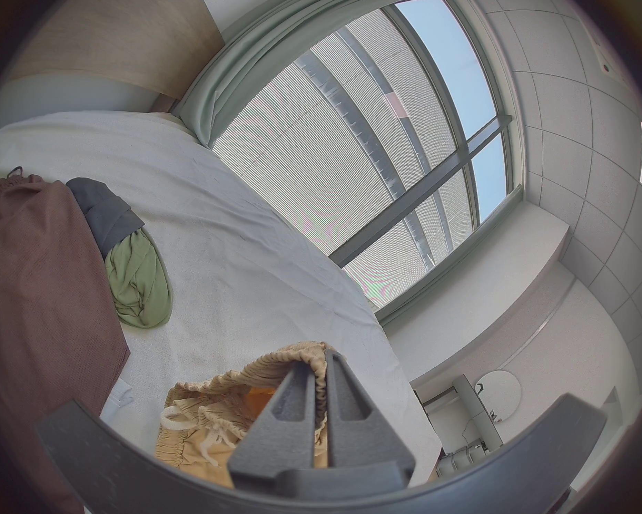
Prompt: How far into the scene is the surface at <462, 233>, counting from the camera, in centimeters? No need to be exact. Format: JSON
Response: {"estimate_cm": 181}

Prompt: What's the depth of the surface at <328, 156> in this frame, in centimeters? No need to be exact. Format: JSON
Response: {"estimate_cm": 113}

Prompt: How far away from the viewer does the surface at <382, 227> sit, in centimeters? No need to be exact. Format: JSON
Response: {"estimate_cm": 145}

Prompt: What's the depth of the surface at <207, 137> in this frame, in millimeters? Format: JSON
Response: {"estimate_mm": 745}

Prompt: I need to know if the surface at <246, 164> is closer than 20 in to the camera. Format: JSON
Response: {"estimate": false}

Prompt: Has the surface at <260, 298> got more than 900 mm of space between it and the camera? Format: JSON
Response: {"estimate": false}

